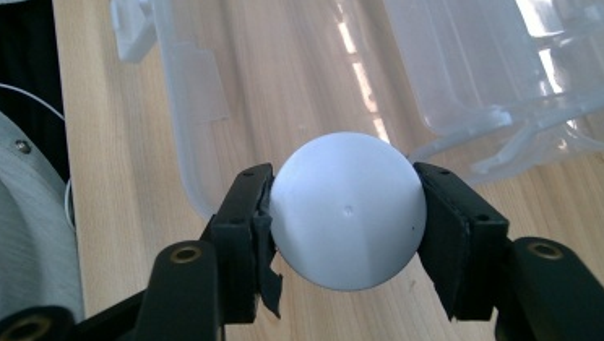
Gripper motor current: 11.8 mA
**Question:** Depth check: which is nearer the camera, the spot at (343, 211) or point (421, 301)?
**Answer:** spot at (343, 211)

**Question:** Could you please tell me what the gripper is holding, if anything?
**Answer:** A smooth, round white object

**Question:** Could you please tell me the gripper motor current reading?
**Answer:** The gripper motor current is 11.8 mA.

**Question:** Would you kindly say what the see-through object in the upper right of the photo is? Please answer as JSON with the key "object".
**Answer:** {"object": "clear plastic container"}

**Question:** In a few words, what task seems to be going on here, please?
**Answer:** Picking up or placing an object

